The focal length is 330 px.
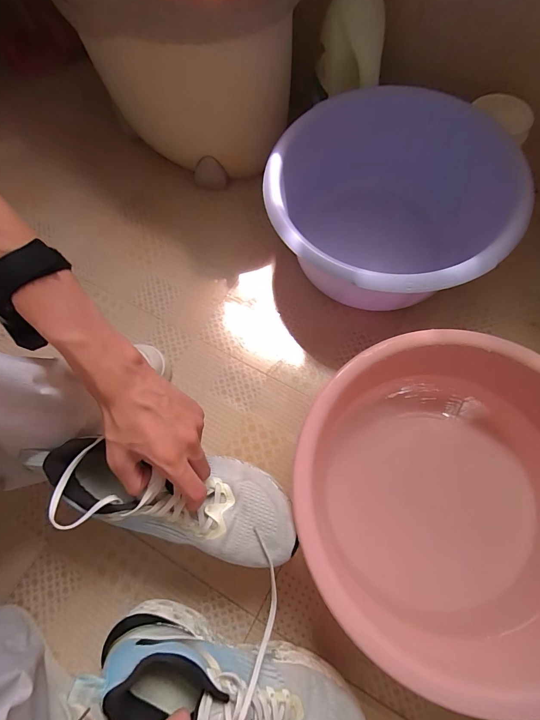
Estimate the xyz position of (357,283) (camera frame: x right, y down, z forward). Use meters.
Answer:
(0.115, -0.097, 0.429)

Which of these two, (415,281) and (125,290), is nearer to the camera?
(415,281)

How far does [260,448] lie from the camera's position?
19.55 inches

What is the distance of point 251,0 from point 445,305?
49.7 cm

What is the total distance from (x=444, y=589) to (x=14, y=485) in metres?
0.558

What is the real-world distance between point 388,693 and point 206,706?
239 mm

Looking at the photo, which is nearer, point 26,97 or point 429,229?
point 429,229

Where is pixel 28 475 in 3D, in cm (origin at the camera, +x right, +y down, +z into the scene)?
(-28.9, 14.1, 39.9)

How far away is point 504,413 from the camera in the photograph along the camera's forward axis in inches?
16.89

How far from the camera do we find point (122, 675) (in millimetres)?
284

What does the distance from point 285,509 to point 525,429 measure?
33.4cm

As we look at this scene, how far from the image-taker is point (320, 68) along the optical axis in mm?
575

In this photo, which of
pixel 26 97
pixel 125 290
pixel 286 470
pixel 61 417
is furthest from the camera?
pixel 26 97

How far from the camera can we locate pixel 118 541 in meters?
0.446

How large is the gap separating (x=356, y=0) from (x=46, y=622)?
93.8 cm

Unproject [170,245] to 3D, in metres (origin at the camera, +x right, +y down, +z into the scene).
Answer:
(-0.188, -0.216, 0.651)

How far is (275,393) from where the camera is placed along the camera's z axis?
0.531m

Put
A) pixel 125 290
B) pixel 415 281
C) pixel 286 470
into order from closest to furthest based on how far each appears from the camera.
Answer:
pixel 415 281, pixel 286 470, pixel 125 290

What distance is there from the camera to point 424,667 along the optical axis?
0.929 feet

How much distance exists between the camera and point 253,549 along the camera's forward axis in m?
0.332

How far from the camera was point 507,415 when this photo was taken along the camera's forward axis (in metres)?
0.427

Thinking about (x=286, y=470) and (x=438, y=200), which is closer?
(x=286, y=470)

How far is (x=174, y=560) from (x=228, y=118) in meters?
0.695
